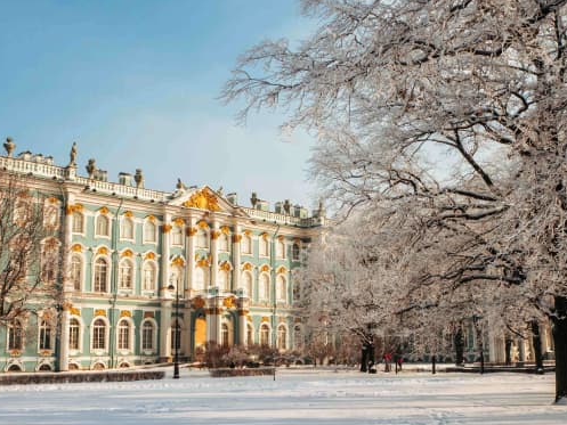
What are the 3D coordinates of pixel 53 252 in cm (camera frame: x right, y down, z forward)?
(-1007, 175, 2925)

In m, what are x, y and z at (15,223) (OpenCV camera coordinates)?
(-11.03, 0.48, 27.59)

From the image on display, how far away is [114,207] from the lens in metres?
49.5

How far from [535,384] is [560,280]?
50.1 ft

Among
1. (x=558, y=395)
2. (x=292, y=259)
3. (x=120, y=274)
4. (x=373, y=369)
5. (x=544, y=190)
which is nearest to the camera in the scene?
(x=544, y=190)

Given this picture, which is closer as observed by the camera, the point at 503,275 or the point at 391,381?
the point at 503,275

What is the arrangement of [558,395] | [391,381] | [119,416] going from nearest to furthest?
[119,416]
[558,395]
[391,381]

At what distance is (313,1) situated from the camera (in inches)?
329

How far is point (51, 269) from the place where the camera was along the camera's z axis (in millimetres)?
28925

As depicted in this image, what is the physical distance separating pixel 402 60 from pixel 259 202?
2161 inches

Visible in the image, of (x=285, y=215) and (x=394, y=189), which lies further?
(x=285, y=215)

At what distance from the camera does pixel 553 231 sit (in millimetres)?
8745

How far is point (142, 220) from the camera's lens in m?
51.4

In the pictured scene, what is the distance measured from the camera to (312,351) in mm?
49178

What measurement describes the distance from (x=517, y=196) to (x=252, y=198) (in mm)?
53932

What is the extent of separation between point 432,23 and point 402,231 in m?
6.95

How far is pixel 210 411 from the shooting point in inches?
592

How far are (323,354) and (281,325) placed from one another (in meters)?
11.7

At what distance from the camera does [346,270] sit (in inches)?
1324

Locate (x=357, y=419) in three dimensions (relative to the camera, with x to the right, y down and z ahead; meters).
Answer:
(1.49, 4.17, 13.31)

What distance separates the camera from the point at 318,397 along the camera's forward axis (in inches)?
773

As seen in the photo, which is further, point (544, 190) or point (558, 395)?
point (558, 395)

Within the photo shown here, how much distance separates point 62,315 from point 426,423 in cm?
3490
